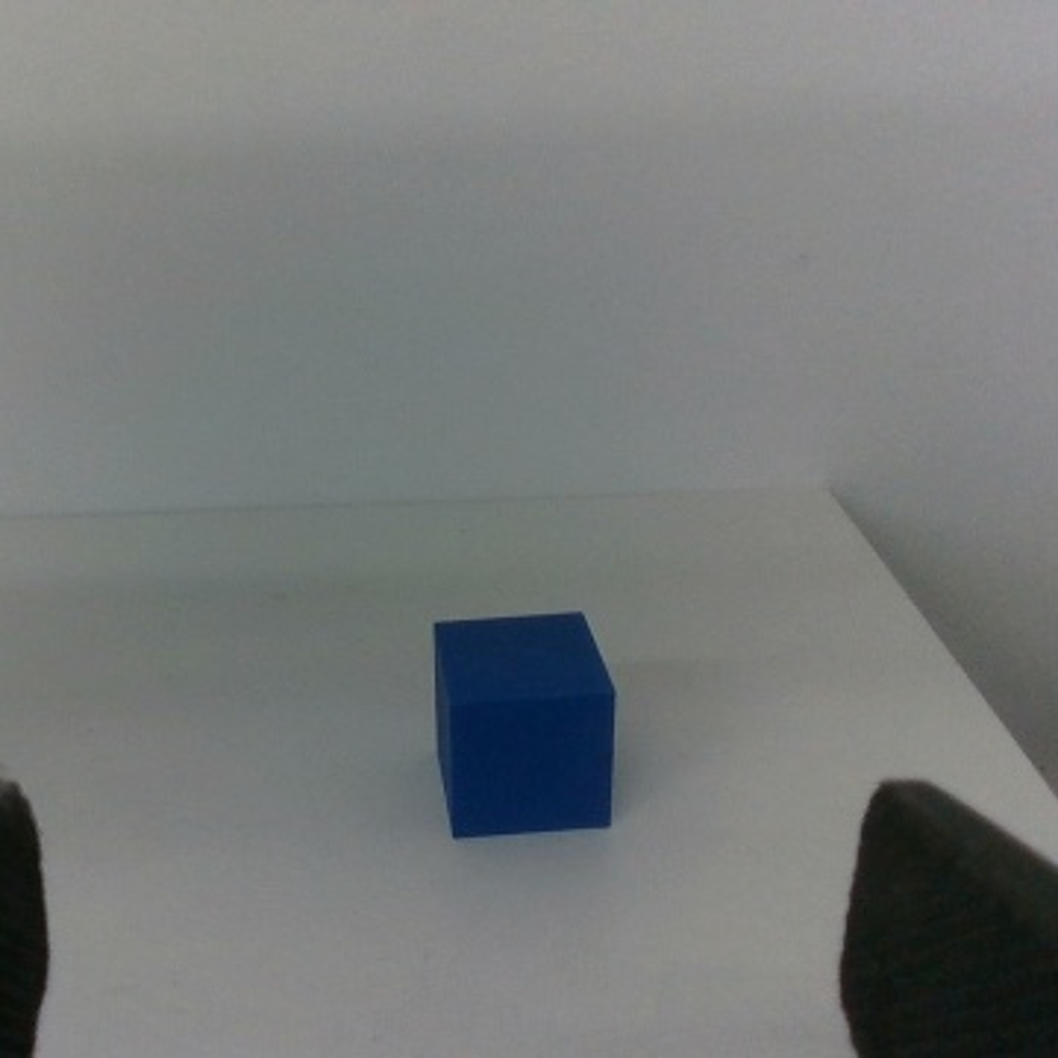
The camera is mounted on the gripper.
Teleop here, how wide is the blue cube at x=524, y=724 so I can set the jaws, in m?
Somewhere near 0.052m.
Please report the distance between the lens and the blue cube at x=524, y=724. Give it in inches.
That's 15.5in.
